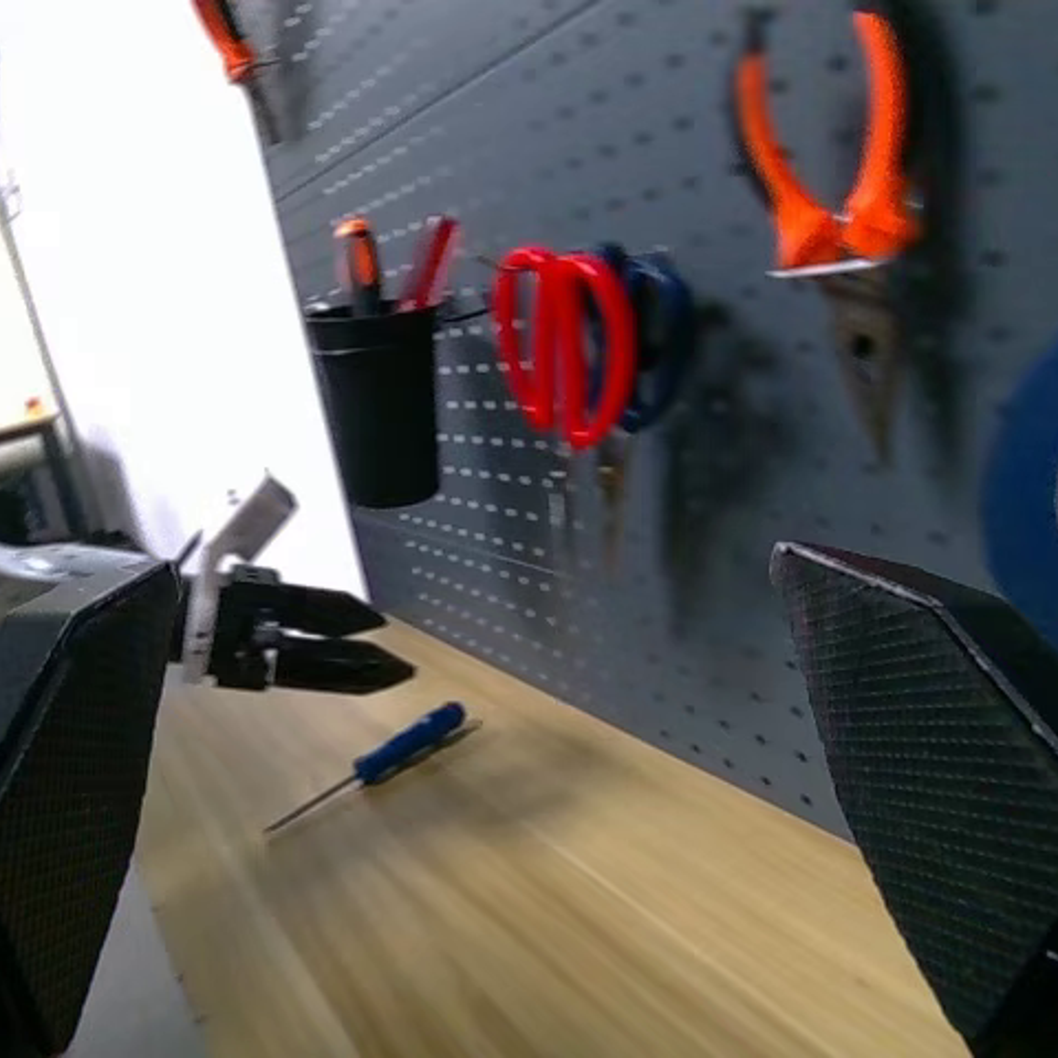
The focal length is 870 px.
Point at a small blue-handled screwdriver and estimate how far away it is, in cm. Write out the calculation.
Location: (444, 726)
Endpoints: (269, 824), (466, 713)
Span in the image = sqrt((466 - 269)^2 + (824 - 713)^2) = 226 px
Real span: about 14.8 cm
Distance = focal length * real span / span in the image = 870 * 14.8 / 226 = 57.0 cm
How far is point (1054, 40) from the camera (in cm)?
23.4
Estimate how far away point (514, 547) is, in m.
0.577
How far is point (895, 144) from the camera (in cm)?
26.5
